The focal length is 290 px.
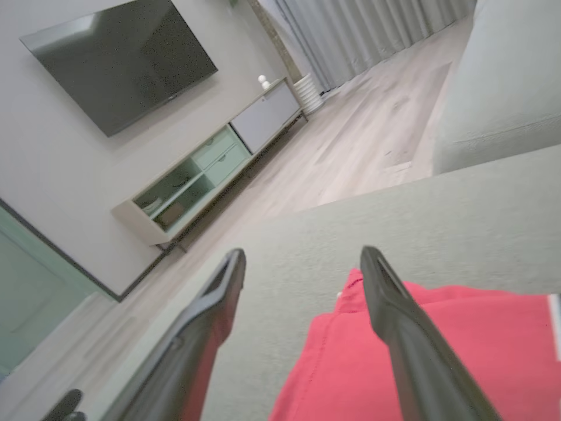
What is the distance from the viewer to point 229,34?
9.927ft

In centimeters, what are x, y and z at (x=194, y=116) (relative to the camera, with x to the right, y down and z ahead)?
(-74.0, -81.1, 261.8)

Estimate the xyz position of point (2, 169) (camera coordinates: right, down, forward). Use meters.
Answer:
(-1.611, -0.235, 1.723)

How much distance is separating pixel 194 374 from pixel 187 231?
252.4 centimetres

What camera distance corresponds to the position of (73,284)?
2.089 meters

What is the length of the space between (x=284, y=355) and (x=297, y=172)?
178.7cm

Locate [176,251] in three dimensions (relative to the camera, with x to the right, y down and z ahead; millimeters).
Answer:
(-786, 311, 2219)

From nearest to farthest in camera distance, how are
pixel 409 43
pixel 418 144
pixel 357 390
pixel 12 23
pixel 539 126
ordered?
pixel 357 390
pixel 539 126
pixel 418 144
pixel 12 23
pixel 409 43

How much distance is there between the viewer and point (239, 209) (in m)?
2.116

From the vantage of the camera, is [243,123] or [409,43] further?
[409,43]

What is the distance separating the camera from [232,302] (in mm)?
89

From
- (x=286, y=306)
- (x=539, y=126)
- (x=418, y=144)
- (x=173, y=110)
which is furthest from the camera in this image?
(x=173, y=110)

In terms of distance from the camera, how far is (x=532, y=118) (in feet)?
1.234

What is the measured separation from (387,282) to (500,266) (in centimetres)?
16.0

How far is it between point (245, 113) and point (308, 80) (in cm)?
110.6

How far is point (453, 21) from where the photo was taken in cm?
280.6

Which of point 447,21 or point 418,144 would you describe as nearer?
point 418,144

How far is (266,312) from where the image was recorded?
1.027ft

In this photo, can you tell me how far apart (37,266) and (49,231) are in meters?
0.405

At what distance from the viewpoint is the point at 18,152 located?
70.47 inches

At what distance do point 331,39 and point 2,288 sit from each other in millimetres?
3886

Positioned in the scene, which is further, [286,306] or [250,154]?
[250,154]

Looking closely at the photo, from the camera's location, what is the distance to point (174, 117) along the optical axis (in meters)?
2.491
